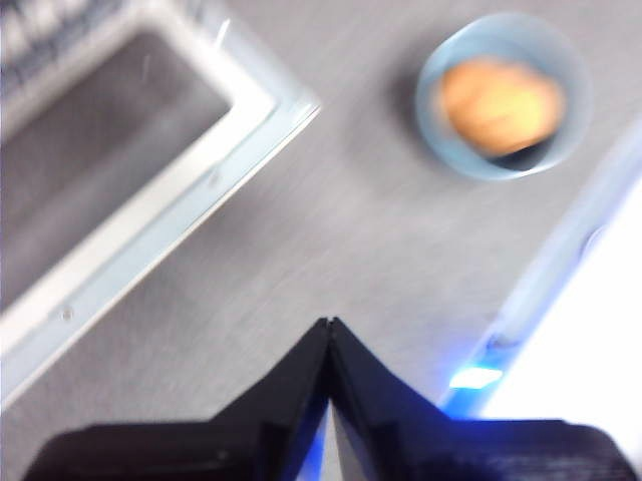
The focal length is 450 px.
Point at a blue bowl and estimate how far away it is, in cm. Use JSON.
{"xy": [514, 37], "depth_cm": 40.9}
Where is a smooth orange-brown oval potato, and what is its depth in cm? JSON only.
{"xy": [503, 105], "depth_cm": 34.3}
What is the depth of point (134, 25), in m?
0.359
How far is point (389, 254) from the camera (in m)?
0.372
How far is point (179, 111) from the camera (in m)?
0.358
